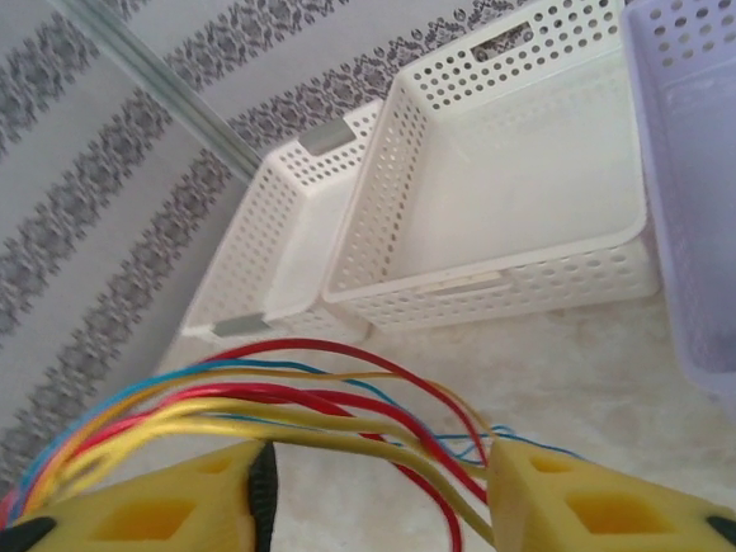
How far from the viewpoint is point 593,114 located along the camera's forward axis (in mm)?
467

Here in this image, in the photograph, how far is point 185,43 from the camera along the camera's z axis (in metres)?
0.734

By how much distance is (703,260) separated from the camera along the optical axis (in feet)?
1.058

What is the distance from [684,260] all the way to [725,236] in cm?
6.2

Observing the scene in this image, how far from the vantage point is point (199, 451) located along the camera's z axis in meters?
0.543

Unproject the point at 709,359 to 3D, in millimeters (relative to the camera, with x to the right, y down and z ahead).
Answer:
(189, 46, 269)

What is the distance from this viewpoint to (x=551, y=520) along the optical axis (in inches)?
2.45

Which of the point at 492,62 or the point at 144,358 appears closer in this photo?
the point at 492,62

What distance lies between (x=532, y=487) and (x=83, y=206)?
78.8 centimetres

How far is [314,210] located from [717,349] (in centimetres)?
51.3

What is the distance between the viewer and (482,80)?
22.44 inches

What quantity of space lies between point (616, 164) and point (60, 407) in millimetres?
735

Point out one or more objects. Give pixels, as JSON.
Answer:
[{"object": "cables", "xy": [341, 411]}]

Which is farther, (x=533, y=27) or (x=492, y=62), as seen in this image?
(x=492, y=62)

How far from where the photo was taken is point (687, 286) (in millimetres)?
270

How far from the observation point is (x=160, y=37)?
2.426 ft

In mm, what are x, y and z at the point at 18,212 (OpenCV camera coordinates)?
(-460, -83, 660)

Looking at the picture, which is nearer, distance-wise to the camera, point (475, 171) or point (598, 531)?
point (598, 531)
